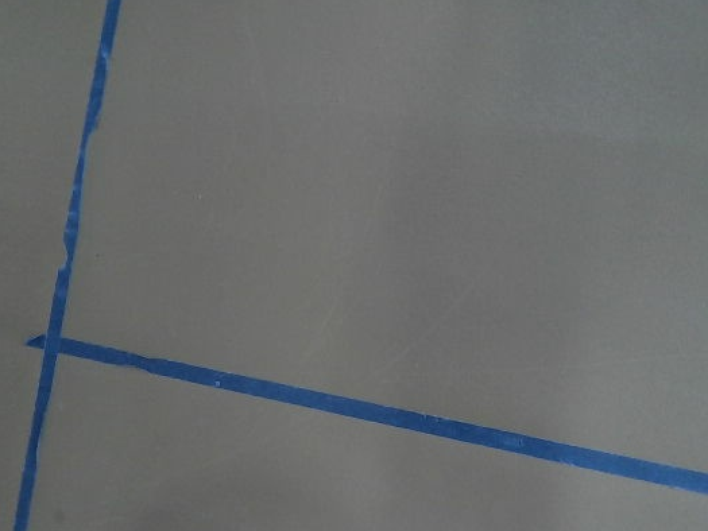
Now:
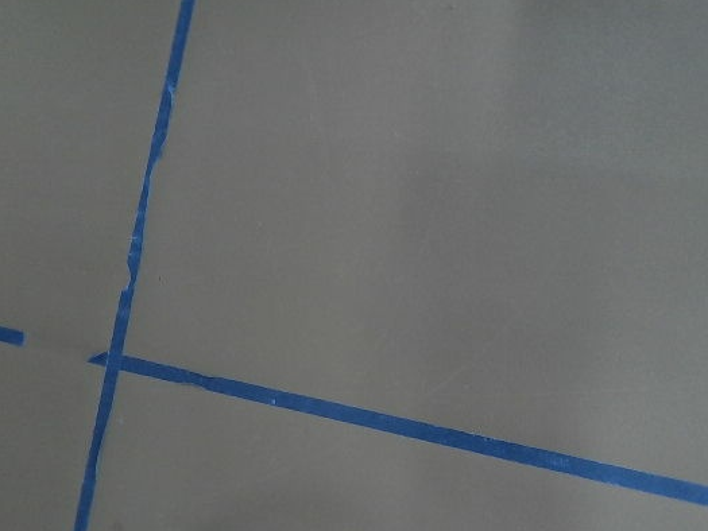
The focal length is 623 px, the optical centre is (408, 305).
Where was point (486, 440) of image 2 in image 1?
[437, 420]
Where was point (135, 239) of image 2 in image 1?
[71, 214]
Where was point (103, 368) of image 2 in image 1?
[41, 351]
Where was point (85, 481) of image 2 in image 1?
[26, 469]
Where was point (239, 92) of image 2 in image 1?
[176, 56]
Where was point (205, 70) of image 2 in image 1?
[141, 34]
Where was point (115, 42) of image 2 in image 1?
[46, 5]
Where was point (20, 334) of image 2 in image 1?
out of view
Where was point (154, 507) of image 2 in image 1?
[97, 495]
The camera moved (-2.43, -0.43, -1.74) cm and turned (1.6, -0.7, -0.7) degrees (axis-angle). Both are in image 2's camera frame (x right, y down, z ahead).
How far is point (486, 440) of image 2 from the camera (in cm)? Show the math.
In image 1: (437, 420)
Lens distortion: small
With the camera's turn undone = (437, 420) rotated by (-1.6, 0.7, 0.7) degrees = (443, 439)
Shift in x = 443 - 486 = -43 px
Pixels from centre = 443 - 408 = 35 px
Depth = (focal length * move right - pixels from centre * move ahead) / shift = (623 * (-2.43) - 35 * (-1.74)) / (-43) = (-1513.89 - (-60.9)) / (-43) = -1452.99 / (-43) = 33.8 cm
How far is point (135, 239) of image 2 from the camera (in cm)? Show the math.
In image 1: (71, 214)
Lens distortion: small
With the camera's turn undone = (71, 214) rotated by (-1.6, 0.7, 0.7) degrees = (83, 228)
Shift in x = 83 - 135 = -52 px
Pixels from centre = 83 - 408 = -325 px
Depth = (focal length * move right - pixels from centre * move ahead) / shift = (623 * (-2.43) - (-325) * (-1.74)) / (-52) = (-1513.89 - 565.5) / (-52) = -2079.39 / (-52) = 40.0 cm
